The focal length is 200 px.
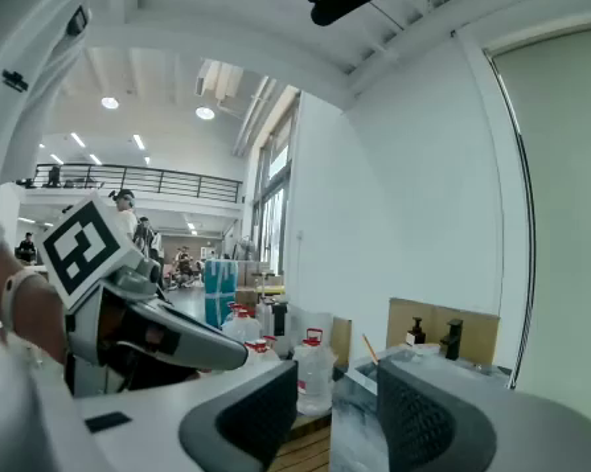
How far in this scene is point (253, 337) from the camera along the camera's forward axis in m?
1.353

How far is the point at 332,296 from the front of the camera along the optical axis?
5.196 ft

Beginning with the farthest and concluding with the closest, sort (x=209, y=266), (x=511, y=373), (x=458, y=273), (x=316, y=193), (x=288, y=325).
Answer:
1. (x=209, y=266)
2. (x=316, y=193)
3. (x=288, y=325)
4. (x=458, y=273)
5. (x=511, y=373)

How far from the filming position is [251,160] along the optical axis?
18.935 ft

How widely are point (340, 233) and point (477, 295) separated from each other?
1109mm

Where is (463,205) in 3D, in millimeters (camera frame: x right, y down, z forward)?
(780, -176, 748)

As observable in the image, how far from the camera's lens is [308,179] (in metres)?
2.279

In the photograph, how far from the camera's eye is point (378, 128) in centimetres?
135.7

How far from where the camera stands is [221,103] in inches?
193.87

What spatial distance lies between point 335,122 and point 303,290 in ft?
5.835

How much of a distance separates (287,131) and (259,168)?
5.784 ft

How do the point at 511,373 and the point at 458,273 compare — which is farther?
the point at 458,273

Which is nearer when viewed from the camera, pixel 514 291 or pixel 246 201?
pixel 514 291

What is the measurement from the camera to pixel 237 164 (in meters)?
6.333

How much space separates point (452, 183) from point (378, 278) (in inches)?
27.86

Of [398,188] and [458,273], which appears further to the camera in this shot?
[398,188]

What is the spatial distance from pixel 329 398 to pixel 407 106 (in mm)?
2044

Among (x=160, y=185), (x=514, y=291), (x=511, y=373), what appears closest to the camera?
(x=511, y=373)

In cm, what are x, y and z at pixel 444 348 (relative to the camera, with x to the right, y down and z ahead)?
(66.3, 50.0, 64.8)

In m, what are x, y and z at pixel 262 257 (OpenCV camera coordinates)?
(-0.754, 0.468, 4.577)

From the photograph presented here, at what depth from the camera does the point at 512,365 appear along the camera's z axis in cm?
38.7

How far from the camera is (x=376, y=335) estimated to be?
1.100m

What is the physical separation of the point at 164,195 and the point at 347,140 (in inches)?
220.43
